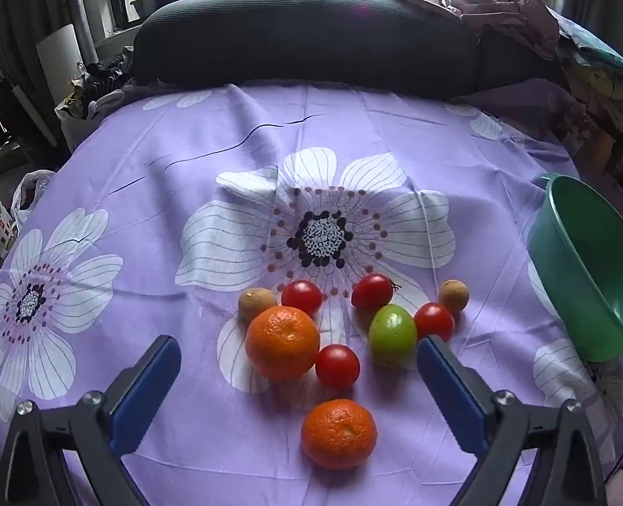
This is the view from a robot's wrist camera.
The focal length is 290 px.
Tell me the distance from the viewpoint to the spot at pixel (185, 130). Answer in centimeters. ~34.5 cm
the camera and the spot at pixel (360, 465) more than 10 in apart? no
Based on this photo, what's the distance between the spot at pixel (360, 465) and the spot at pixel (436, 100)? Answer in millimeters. ~579 mm
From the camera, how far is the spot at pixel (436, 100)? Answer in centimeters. ~46.0 cm
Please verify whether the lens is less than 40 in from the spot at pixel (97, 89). yes
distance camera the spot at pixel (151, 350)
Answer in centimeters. ~9.1 cm
